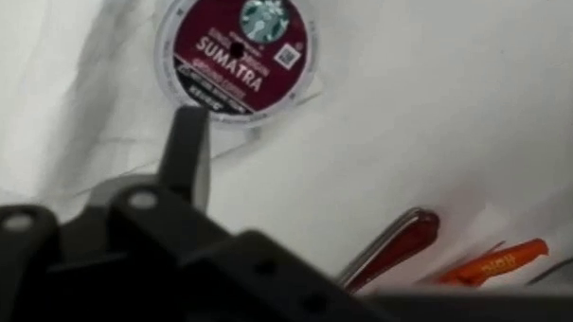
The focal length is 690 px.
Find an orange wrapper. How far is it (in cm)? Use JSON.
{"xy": [499, 262], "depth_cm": 27.1}
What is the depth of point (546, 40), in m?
0.282
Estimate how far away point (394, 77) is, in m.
0.269
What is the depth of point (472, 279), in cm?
27.7
